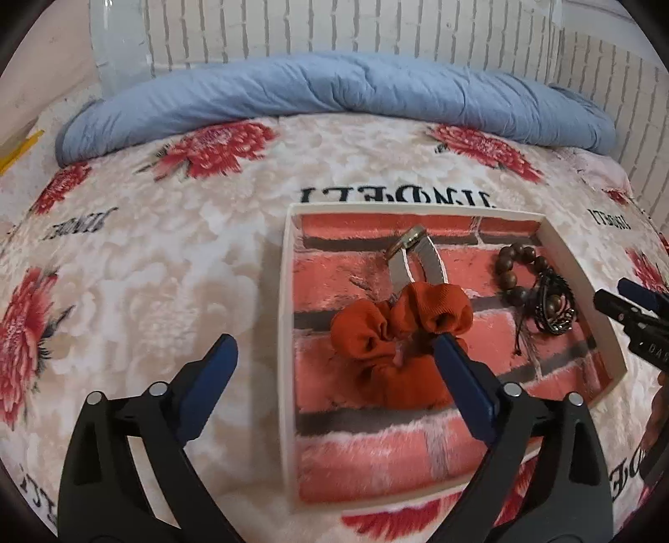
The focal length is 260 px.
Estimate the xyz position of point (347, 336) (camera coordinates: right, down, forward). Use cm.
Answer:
(0.8, 4.2, 15.0)

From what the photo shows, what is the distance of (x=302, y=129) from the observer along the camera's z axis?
457 mm

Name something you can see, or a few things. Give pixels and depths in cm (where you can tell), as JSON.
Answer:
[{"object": "orange scrunchie", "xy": [393, 338], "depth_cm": 15.2}, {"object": "rolled blue quilt", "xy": [334, 96], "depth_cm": 49.9}, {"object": "black braided bracelet", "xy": [551, 307]}, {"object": "brown bead bracelet", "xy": [512, 272]}, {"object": "floral blanket", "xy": [146, 272], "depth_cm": 21.6}, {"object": "pale strap", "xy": [412, 255]}]

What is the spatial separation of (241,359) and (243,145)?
0.391 m

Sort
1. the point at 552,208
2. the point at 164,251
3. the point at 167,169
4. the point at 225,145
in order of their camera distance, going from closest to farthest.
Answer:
the point at 164,251
the point at 552,208
the point at 167,169
the point at 225,145

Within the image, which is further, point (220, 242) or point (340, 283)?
point (220, 242)

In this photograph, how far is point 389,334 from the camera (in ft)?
0.502

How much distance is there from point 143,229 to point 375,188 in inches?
11.98

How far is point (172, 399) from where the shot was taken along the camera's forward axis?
64mm

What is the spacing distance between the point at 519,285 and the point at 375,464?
8.62 inches

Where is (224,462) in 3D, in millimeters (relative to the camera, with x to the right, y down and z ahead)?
(-71, 127, 119)

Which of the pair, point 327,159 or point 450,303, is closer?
point 450,303

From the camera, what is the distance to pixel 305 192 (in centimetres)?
30.6

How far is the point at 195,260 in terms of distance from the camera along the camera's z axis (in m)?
0.229

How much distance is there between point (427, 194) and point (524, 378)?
24.6cm

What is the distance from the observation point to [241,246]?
244mm

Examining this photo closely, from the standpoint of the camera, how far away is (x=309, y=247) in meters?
0.241

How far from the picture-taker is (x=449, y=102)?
49.4cm
